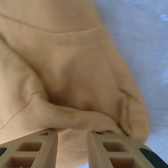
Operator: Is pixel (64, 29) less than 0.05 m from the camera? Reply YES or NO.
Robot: NO
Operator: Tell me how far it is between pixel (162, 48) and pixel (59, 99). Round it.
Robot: 0.06 m
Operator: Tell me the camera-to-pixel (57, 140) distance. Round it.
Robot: 0.08 m
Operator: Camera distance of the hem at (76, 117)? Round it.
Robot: 0.08 m
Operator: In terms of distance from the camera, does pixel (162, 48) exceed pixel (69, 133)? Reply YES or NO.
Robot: NO
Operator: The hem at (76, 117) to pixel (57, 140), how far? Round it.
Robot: 0.02 m
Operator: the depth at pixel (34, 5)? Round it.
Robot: 0.07 m
